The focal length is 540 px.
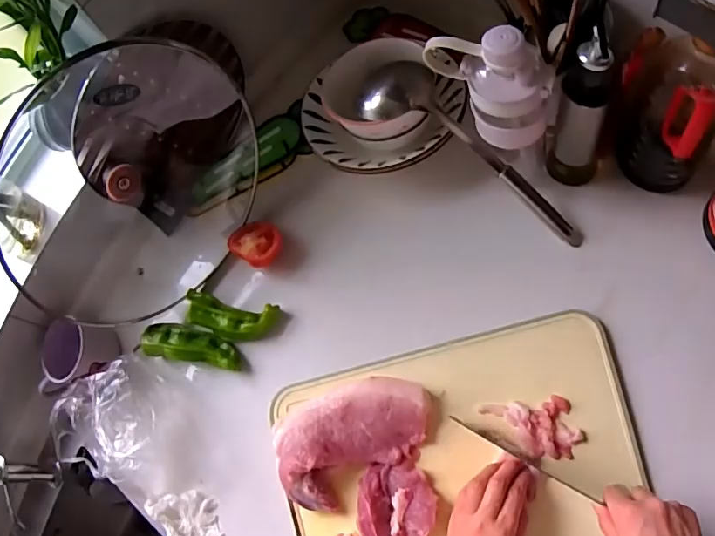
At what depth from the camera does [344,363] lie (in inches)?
24.73

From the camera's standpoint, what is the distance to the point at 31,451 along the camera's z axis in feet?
2.317

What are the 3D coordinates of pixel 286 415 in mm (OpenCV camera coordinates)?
(-85, 165, 598)

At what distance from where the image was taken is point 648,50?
1.499ft

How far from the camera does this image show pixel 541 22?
544mm

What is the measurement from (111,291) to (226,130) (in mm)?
274

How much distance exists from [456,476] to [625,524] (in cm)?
19.4

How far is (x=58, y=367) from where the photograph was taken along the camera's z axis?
646 millimetres

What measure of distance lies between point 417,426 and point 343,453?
0.085 m

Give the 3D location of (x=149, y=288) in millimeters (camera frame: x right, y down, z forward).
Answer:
(-307, 20, 745)

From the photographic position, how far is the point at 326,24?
0.788 metres

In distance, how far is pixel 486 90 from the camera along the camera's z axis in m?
0.475

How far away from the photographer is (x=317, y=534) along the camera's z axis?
0.547 metres

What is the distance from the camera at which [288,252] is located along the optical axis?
2.224 ft

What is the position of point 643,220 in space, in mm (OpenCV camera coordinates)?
(341, -68, 586)
